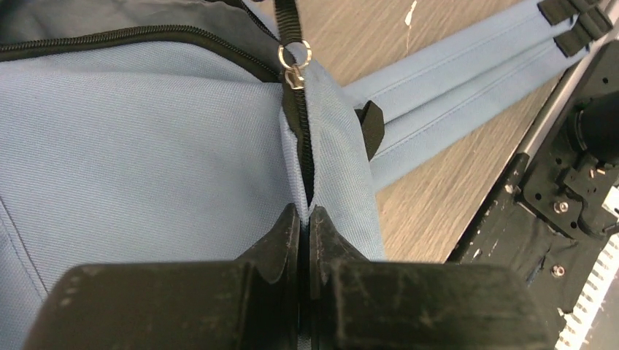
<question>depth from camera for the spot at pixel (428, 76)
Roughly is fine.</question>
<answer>roughly 27 centimeters</answer>
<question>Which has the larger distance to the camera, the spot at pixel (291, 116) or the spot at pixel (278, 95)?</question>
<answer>the spot at pixel (278, 95)</answer>
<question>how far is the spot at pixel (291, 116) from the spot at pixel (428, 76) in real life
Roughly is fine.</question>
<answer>roughly 17 centimeters</answer>
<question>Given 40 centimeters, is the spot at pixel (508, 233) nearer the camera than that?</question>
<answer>yes</answer>
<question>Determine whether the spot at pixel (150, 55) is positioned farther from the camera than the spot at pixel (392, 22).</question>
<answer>no</answer>
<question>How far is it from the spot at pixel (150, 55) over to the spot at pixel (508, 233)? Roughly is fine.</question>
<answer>roughly 30 centimeters</answer>
